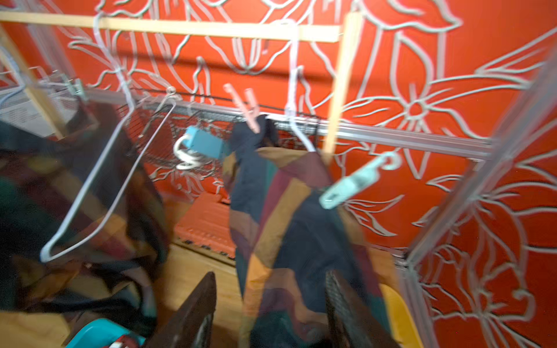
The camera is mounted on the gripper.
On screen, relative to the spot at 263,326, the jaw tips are higher.
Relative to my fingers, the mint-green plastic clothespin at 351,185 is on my right.
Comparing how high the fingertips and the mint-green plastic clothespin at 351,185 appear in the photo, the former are lower.
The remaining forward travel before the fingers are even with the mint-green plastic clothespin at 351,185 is 74 mm.
